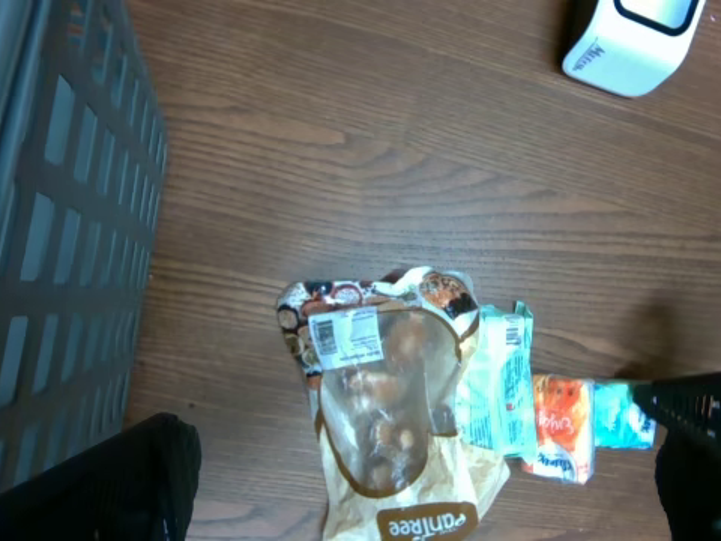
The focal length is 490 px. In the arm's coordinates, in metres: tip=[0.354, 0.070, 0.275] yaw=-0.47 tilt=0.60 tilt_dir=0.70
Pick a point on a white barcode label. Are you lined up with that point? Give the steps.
White barcode label: pixel (343, 331)
Going straight down, the gripper lands at: (326, 352)
Offset right in the picture ≈ 0.010 m
Offset up in the picture ≈ 0.015 m
Picture right, in the arm's axes = (cos(yaw), sin(yaw)) = (cos(-0.47), sin(-0.47)) = (0.892, -0.453)
Picture up, in the arm's axes = (-sin(yaw), cos(yaw)) = (0.453, 0.892)
Move = offset right × picture right + offset up × picture up = 0.010 × (0.892, -0.453) + 0.015 × (0.453, 0.892) = (0.016, 0.009) m
Goal = tip + move = (0.354, 0.070) + (0.016, 0.009) = (0.370, 0.079) m
Length of the move = √(0.016² + 0.009²) = 0.018 m
Lined up (within 0.02 m)? 0.018 < 0.02, so yes
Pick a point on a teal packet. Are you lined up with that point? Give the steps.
Teal packet: pixel (493, 392)
Going straight down, the gripper lands at: (326, 352)
Offset right in the picture ≈ 0.126 m
Offset up in the picture ≈ -0.032 m
Picture right, in the arm's axes = (cos(yaw), sin(yaw)) = (cos(-0.47), sin(-0.47)) = (0.892, -0.453)
Picture up, in the arm's axes = (-sin(yaw), cos(yaw)) = (0.453, 0.892)
Move = offset right × picture right + offset up × picture up = 0.126 × (0.892, -0.453) + (-0.032) × (0.453, 0.892) = (0.098, -0.086) m
Goal = tip + move = (0.354, 0.070) + (0.098, -0.086) = (0.452, -0.016) m
Length of the move = √(0.098² + (-0.086)²) = 0.130 m
Lined up (within 0.02 m)? 0.130 ≥ 0.02, so no
